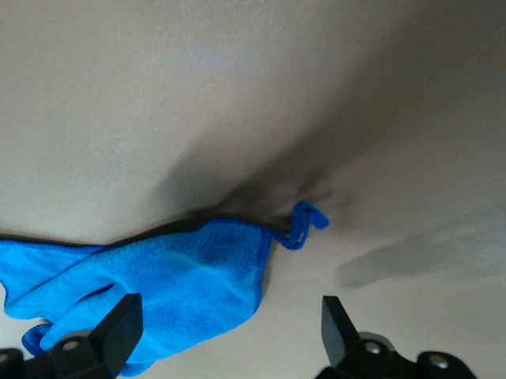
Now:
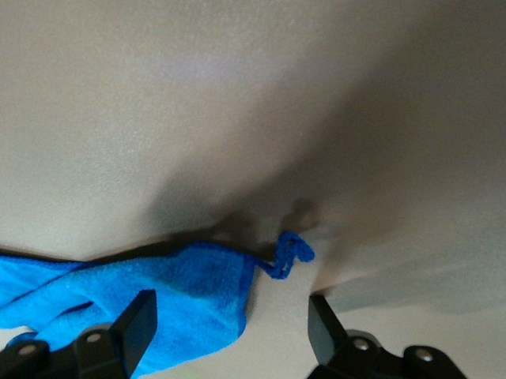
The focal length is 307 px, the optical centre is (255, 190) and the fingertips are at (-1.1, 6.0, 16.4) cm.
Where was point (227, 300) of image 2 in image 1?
[246, 270]
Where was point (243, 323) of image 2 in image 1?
[259, 297]
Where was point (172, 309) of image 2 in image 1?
[190, 288]
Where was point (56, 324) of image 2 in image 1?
[75, 309]
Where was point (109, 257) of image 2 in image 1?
[130, 239]
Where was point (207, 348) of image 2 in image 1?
[223, 326]
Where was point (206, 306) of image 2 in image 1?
[226, 279]
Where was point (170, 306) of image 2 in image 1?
[188, 285]
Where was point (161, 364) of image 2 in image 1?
[178, 345]
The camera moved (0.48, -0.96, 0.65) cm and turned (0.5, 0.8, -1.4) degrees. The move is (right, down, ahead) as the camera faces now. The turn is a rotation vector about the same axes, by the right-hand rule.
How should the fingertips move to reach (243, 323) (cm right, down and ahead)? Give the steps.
Match in image 1: (259, 297)
Lens distortion: small
Corrected for the turn = (259, 297) rotated by (-0.5, -0.8, 1.4) degrees = (252, 300)
Disparity in y = 300 − 323 = -23 px
Pixels from centre = 300 − 190 = 110 px
Depth = (focal length × move down − pixels from centre × move ahead) / disparity = (307 × (-0.96) − 110 × 0.65) / (-23) = (-294.72 − 71.5) / (-23) = -366.22 / (-23) = 15.9 cm
Right of the camera = (x − centre x) × depth / focal length = (243 − 255) × 15.9 / 307 = -0.6 cm
Down from the camera = (y − centre y) × depth / focal length = (323 − 190) × 15.9 / 307 = 6.9 cm
From the fingertips = (right, down, depth) − fingertips = (-0.6, 6.9, 15.9) − (-1.1, 6.0, 16.4) = (0.5, 0.9, -0.5) cm
Is that point where the fingertips would close? yes
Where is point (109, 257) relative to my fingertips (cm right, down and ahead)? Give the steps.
Match in image 1: (130, 239)
Lens distortion: small
Corrected for the turn = (130, 239) rotated by (-0.5, -0.8, 1.4) degrees = (124, 239)
Disparity in y = 239 − 257 = -18 px
Pixels from centre = 239 − 190 = 49 px
Depth = (focal length × move down − pixels from centre × move ahead) / disparity = (307 × (-0.96) − 49 × 0.65) / (-18) = (-294.72 − 31.85) / (-18) = -326.57 / (-18) = 18.1 cm
Right of the camera = (x − centre x) × depth / focal length = (109 − 255) × 18.1 / 307 = -8.6 cm
Down from the camera = (y − centre y) × depth / focal length = (257 − 190) × 18.1 / 307 = 4.0 cm
From the fingertips = (right, down, depth) − fingertips = (-8.6, 4.0, 18.1) − (-1.1, 6.0, 16.4) = (-7.5, -2.0, 1.7) cm
Is that point where the fingertips would close? no
